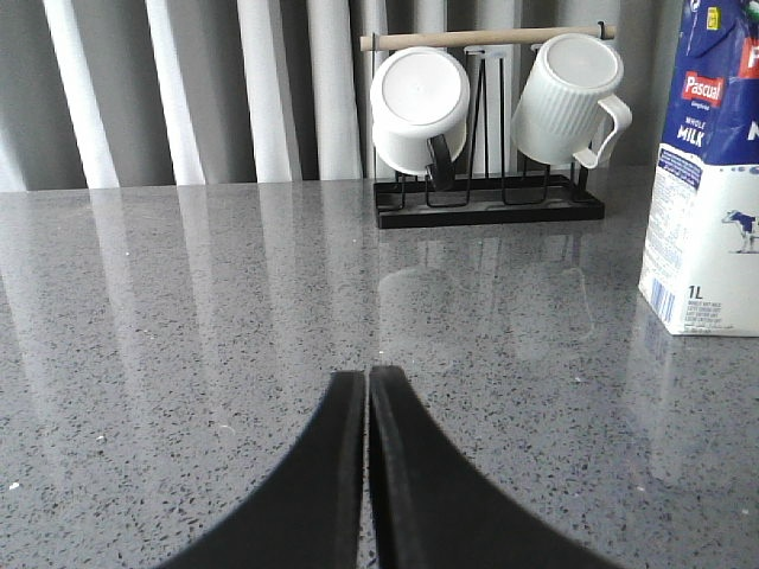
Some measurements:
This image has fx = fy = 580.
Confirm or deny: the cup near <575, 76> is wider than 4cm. yep
